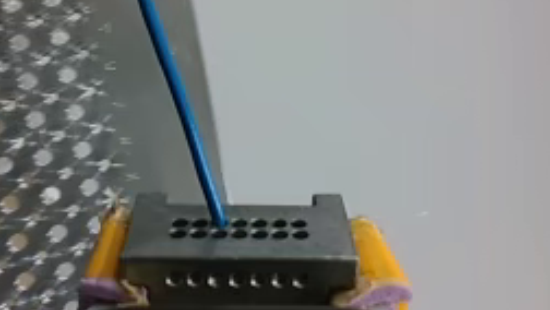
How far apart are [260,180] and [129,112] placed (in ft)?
0.268

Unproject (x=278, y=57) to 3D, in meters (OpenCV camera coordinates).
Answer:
(0.002, -0.055, 0.370)

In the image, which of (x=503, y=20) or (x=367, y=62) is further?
(x=503, y=20)

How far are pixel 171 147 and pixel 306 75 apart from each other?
0.088 m

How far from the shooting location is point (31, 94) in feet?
1.085

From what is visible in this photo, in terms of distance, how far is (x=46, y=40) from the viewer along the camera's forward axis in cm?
33.2

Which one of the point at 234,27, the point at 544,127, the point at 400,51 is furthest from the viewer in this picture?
the point at 544,127

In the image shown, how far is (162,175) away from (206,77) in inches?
2.32

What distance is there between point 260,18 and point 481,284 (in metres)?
0.206

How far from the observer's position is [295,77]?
14.70 inches

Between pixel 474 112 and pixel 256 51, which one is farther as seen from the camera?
pixel 474 112

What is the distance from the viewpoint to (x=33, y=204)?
331mm

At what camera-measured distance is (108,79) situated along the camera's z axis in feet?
1.120

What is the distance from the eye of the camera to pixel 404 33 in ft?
1.290

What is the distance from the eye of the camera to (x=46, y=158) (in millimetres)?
333

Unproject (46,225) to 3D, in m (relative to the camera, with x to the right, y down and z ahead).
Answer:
(-0.117, 0.037, 0.333)

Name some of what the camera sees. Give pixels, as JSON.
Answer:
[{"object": "black connector", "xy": [236, 252]}]

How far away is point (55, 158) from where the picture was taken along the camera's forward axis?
334 mm
